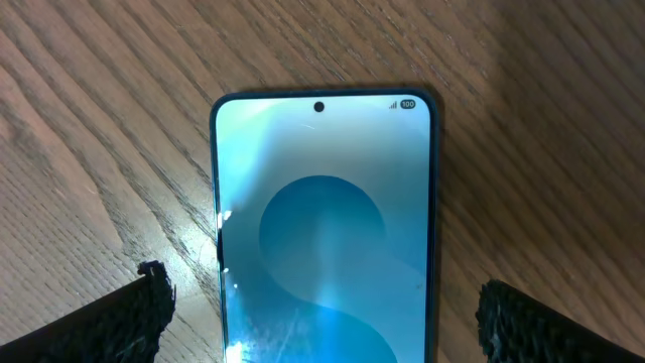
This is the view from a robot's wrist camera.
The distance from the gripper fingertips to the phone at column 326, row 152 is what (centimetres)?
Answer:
Approximately 4.6 centimetres
